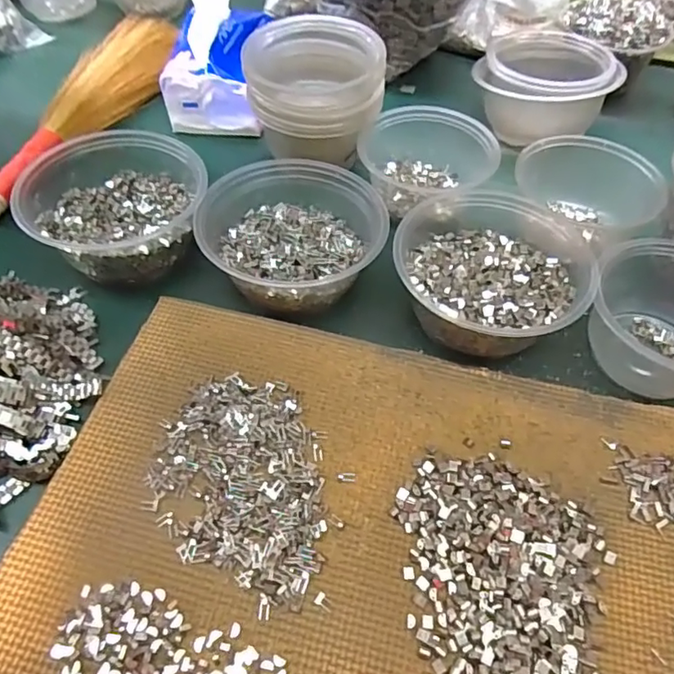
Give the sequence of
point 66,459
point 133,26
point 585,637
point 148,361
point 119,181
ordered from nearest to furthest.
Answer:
1. point 585,637
2. point 66,459
3. point 148,361
4. point 119,181
5. point 133,26

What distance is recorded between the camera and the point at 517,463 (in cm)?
35.6

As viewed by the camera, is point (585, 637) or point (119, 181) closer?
point (585, 637)

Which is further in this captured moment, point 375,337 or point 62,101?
point 62,101

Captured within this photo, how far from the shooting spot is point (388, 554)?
0.314 m

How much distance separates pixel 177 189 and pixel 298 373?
0.195 meters

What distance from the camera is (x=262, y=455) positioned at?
0.343 meters

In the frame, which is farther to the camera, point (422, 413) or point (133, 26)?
point (133, 26)

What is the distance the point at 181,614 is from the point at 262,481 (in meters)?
0.080

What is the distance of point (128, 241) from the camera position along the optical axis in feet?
1.383

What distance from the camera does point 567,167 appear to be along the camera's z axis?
49.3 cm

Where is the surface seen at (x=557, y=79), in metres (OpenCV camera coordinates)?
(0.207, -0.242, 0.533)

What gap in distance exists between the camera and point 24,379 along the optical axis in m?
0.356

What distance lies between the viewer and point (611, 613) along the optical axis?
299 mm

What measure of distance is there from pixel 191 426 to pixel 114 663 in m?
0.131

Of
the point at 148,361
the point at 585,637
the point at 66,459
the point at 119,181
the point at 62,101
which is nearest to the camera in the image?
the point at 585,637

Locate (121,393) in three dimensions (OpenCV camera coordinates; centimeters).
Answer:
(-14.1, 3.7, 37.1)

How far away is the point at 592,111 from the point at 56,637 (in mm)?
585

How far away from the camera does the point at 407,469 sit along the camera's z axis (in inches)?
13.62

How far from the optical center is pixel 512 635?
0.285 metres

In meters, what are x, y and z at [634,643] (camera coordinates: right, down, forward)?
(0.153, 0.158, 0.291)

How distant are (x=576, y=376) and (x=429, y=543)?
0.569 ft

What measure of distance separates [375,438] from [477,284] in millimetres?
130
